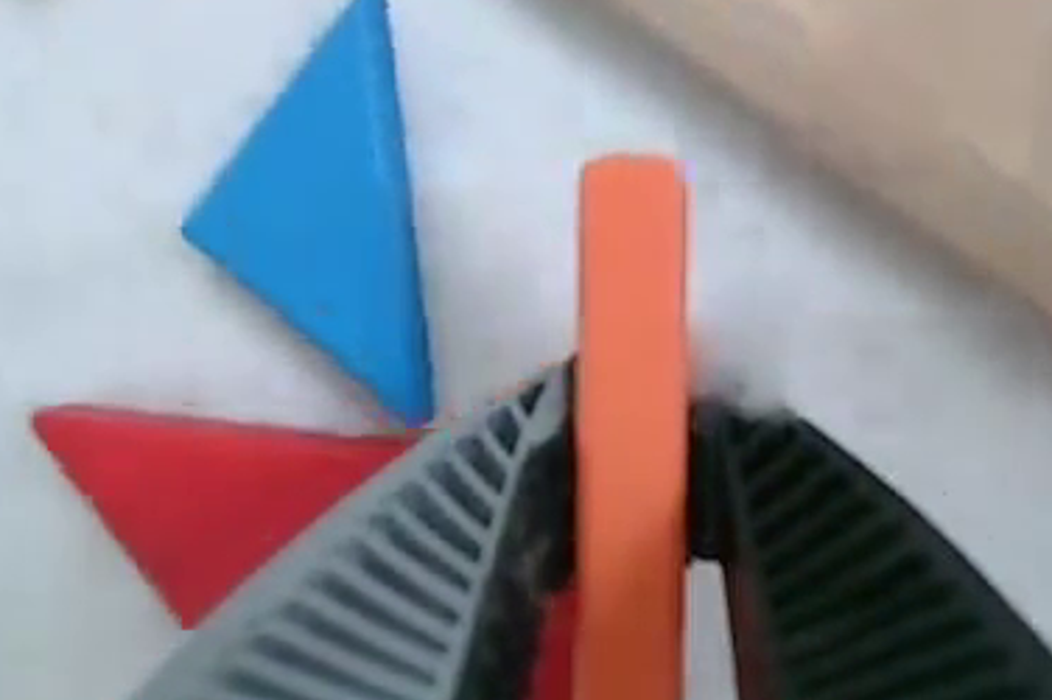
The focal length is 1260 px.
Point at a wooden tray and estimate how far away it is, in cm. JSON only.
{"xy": [899, 169], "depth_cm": 14.6}
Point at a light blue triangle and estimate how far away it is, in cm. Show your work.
Pixel: (325, 214)
Endpoints: (183, 231), (413, 204)
Size in the image = √((413 - 183)² + (231 - 204)²) = 232 px
Real size ≈ 2.7 cm
Distance = focal length · real size / size in the image = 1260 · 2.7 / 232 = 14.7 cm
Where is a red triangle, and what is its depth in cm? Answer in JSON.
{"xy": [202, 491], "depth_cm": 14.1}
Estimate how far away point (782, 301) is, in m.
0.15
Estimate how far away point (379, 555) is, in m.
0.10
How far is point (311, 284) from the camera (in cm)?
14.2
